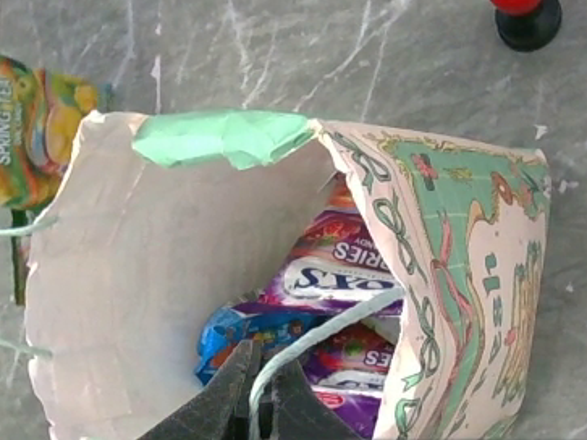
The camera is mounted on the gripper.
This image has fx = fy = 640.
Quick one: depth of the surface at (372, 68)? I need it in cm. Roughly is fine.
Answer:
50 cm
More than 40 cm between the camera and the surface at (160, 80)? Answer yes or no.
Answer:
Yes
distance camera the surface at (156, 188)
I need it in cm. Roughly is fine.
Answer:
33 cm
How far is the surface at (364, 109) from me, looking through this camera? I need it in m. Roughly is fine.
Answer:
0.50 m
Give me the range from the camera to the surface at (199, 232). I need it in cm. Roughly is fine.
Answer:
37 cm
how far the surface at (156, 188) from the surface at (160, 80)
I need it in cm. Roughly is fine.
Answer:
28 cm
